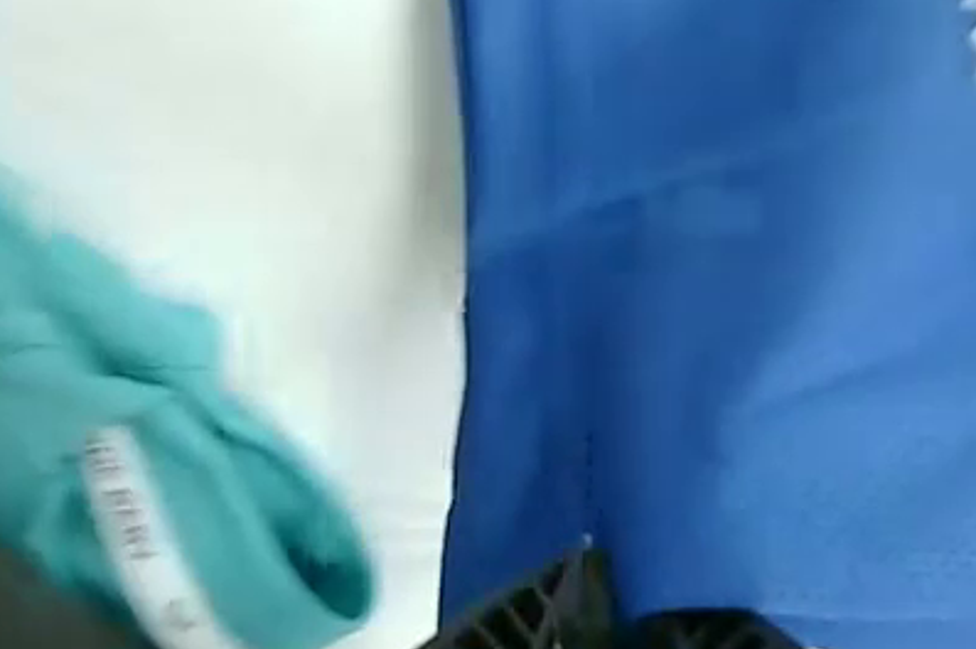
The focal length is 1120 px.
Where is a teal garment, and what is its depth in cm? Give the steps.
Location: (33, 350)
Edges: (5, 542), (176, 305)
Apparent size = sqrt((176 - 5)**2 + (542 - 305)**2) = 292 px
Real size ~ 4.9 cm
Distance from the camera = focal length * real size / apparent size = 1120 * 4.9 / 292 = 18.8 cm
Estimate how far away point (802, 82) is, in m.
0.171
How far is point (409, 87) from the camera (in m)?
0.183
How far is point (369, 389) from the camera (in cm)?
19.8
